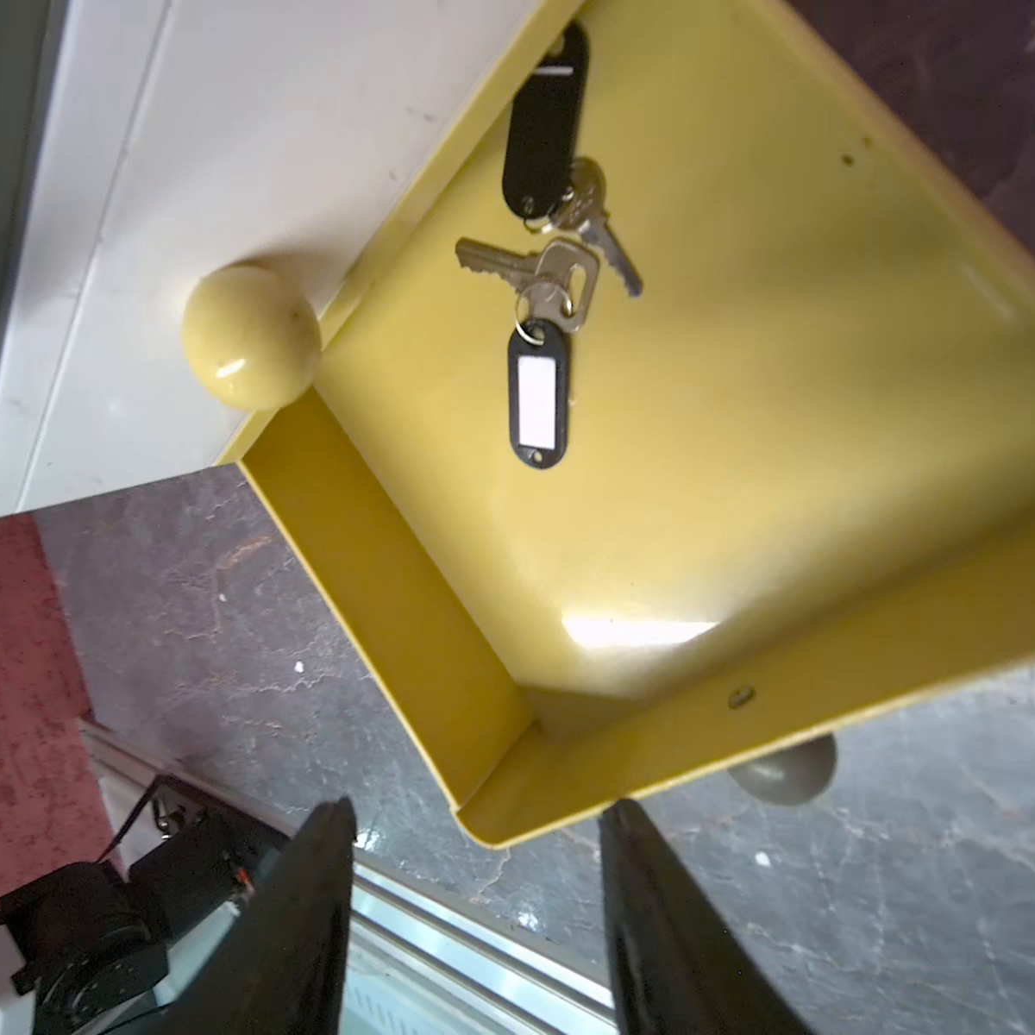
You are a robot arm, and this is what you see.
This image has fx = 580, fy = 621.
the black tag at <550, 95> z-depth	6.7 inches
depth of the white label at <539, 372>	7.7 inches
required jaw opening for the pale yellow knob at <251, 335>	1.1 inches
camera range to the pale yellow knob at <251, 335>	4.6 inches
